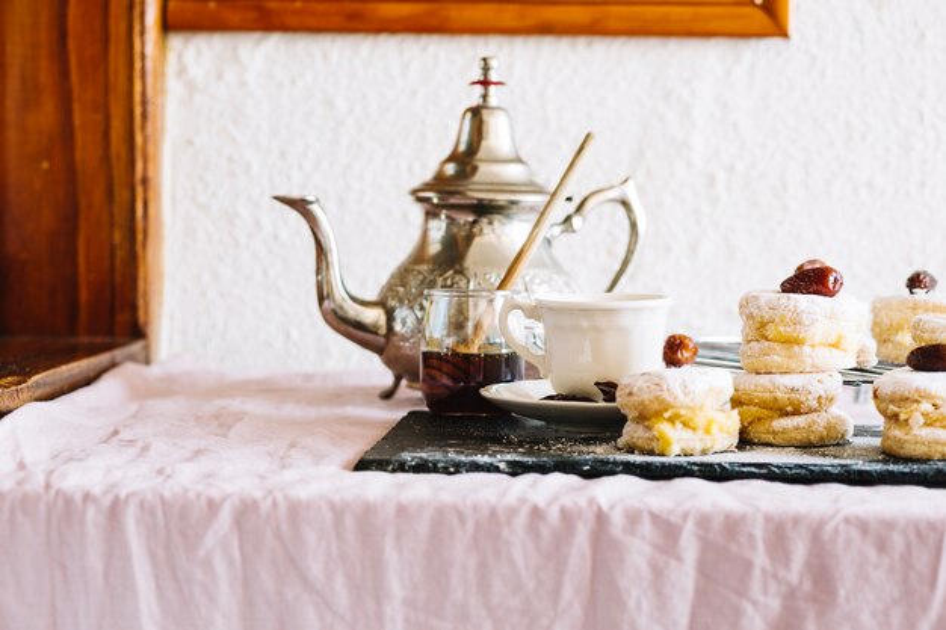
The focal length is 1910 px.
### Which of the white saucer and the silver teapot is at the greater distance from the camera?
Options: the white saucer | the silver teapot
the silver teapot

### Say how far the stacked pastry at pixel <798, 360> is from the white saucer at pixel <553, 408>.
Options: 21.0cm | 10.0cm | 6.9cm | 14.5cm
14.5cm

### The silver teapot at pixel <460, 236> is how far from the white ceramic cup at pixel <590, 337>?
Options: 18.8cm | 9.9cm | 5.2cm
18.8cm

